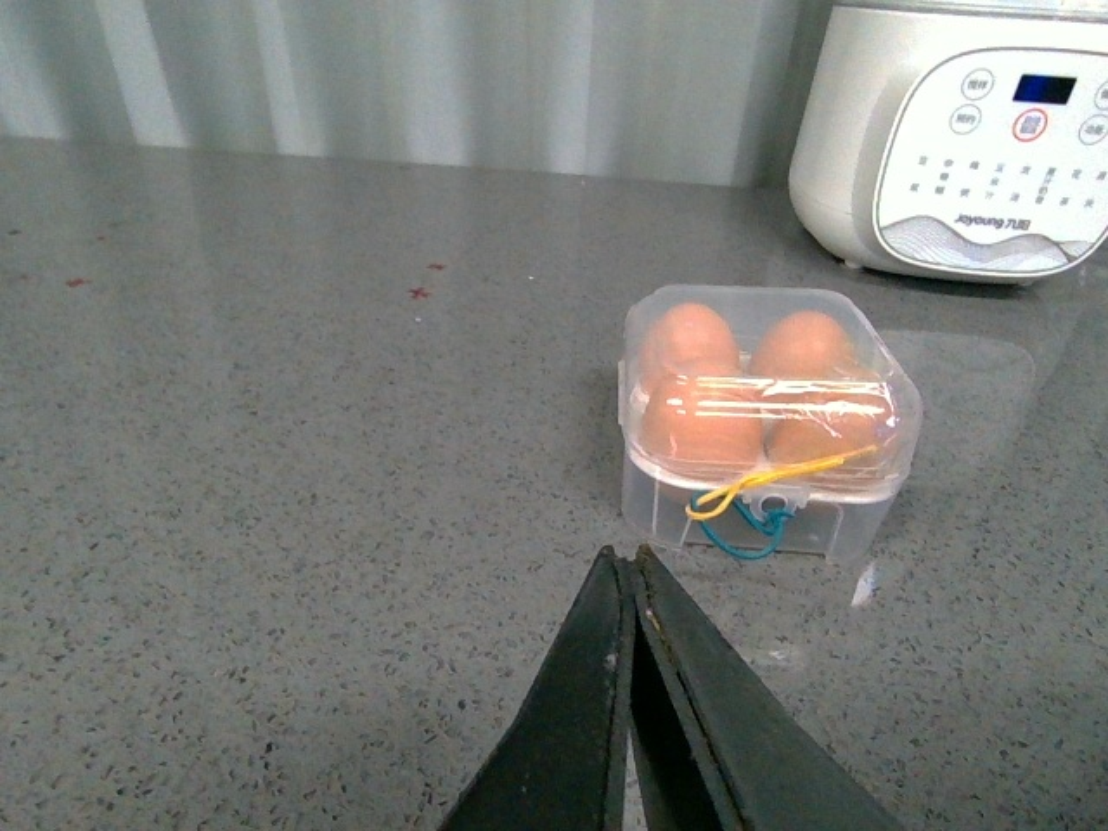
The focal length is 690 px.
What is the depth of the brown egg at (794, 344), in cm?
26.1
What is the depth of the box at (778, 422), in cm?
22.6
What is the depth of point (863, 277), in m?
0.49
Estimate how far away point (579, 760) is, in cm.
6.1
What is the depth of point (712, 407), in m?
0.23
